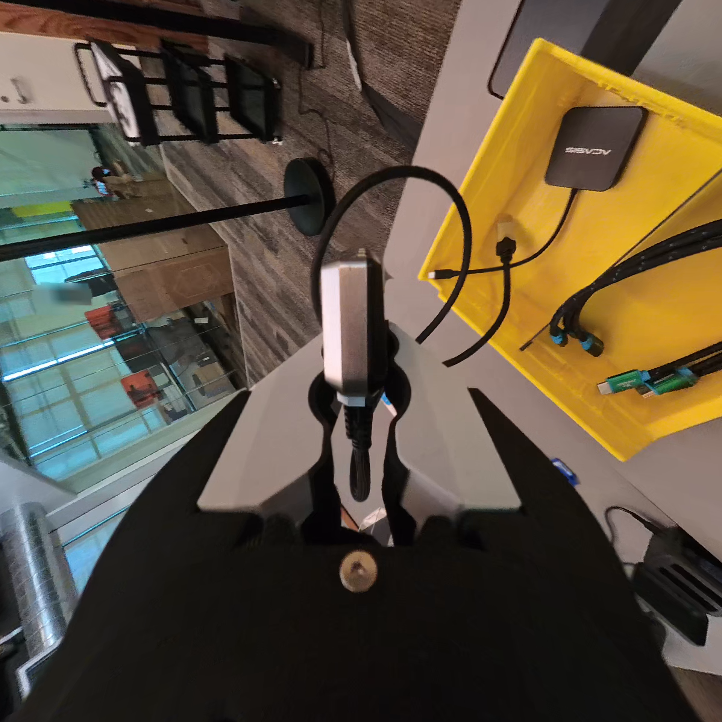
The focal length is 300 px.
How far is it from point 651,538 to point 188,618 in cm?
57.8

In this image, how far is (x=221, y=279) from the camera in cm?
307.6

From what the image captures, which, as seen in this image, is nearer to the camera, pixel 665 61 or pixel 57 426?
pixel 665 61

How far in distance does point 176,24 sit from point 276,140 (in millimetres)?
565

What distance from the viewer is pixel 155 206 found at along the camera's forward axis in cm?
301.9

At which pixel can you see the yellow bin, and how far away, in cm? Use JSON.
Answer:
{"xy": [508, 156], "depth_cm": 28.2}

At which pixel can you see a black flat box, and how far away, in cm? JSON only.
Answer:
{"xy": [593, 148], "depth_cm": 27.1}

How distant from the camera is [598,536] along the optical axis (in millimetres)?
57

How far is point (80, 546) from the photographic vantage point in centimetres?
380.5

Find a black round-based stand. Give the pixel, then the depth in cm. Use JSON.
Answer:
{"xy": [308, 195], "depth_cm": 159.7}

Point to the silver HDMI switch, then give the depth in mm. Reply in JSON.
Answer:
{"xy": [346, 328], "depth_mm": 90}

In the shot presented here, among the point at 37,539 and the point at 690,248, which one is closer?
the point at 690,248

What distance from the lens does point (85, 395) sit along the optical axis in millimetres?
4744

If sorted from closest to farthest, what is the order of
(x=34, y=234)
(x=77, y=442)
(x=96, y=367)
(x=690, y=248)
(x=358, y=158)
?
(x=690, y=248) < (x=358, y=158) < (x=34, y=234) < (x=77, y=442) < (x=96, y=367)

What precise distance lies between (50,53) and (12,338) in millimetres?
4136

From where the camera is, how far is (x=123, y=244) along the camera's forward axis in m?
2.636

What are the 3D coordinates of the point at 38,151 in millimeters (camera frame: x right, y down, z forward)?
(-3844, -2497, 3615)

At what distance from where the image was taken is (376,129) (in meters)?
1.217

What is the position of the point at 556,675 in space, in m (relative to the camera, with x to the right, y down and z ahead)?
(0.025, 0.041, 0.039)

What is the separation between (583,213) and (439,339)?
276mm

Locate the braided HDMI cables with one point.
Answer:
(644, 266)

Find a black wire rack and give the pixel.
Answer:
(183, 93)

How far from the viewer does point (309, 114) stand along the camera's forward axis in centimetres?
144.3
